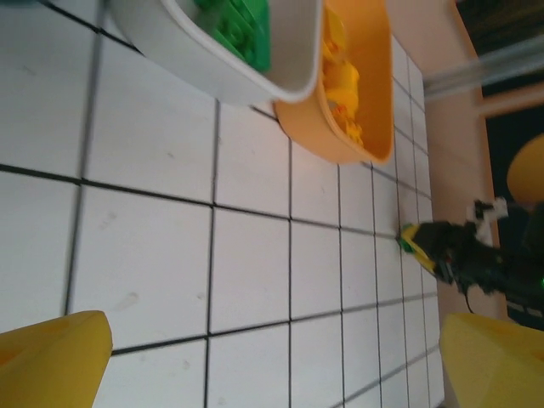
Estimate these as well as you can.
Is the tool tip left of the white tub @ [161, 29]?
no
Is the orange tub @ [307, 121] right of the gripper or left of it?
Right, as far as I can tell.
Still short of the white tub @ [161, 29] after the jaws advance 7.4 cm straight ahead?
yes
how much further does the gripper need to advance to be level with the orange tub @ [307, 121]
25.0 cm from the fingertips.
